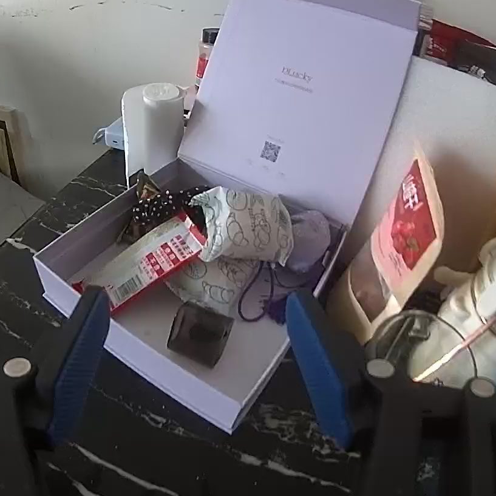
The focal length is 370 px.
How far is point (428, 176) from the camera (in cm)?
24.9
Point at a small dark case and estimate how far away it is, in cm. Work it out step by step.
Pixel: (200, 332)
Endpoints: (172, 322), (225, 345)
Span in the image = √((225 − 172)² + (345 − 322)²) = 58 px
Real span ≈ 4.9 cm
Distance = focal length × real span ÷ span in the image = 370 × 4.9 ÷ 58 = 31.3 cm
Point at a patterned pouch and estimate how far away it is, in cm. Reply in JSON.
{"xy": [248, 229], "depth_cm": 33.0}
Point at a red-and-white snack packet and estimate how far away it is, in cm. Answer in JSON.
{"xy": [151, 268], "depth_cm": 34.2}
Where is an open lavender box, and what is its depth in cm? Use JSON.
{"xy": [139, 359], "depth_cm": 28.4}
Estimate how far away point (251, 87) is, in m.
0.411
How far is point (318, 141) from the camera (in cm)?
37.9
